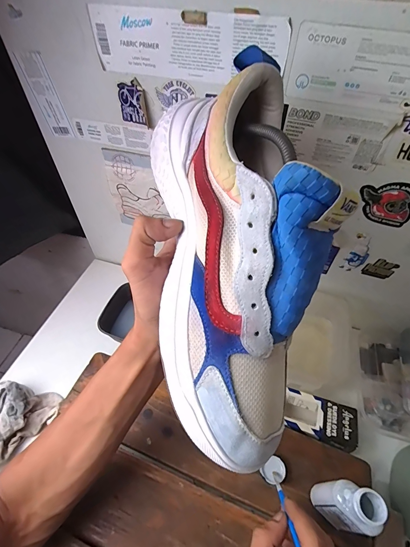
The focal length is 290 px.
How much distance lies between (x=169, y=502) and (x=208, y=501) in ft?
0.152

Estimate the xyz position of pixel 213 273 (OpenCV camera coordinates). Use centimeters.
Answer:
(0.5, 0.0, 19.3)

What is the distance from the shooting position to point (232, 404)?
0.187 meters

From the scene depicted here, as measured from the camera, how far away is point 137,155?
0.415 m

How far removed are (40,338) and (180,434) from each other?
319 mm

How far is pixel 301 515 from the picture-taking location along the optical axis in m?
0.262

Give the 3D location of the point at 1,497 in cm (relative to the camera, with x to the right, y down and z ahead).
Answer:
(-19.1, 20.9, 27.0)

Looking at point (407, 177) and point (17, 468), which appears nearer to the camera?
point (17, 468)

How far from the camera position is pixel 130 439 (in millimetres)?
383

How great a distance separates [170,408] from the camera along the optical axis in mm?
408

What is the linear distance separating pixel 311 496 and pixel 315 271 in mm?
319

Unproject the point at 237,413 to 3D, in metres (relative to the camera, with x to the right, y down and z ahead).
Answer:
(0.021, 0.090, 0.186)

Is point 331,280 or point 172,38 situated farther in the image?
point 331,280

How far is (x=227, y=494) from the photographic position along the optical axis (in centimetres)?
34.9

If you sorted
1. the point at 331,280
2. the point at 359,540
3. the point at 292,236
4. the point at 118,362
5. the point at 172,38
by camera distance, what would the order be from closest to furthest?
the point at 292,236
the point at 118,362
the point at 172,38
the point at 359,540
the point at 331,280

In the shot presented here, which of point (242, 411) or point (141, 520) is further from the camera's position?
point (141, 520)

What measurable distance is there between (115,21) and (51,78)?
5.16 inches

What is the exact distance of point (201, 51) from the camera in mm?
293

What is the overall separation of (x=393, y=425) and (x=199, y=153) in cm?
47.7

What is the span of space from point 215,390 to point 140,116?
34.0 cm

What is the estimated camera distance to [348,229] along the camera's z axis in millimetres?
392

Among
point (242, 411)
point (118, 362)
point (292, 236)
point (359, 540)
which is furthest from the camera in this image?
point (359, 540)

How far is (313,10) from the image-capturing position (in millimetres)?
244
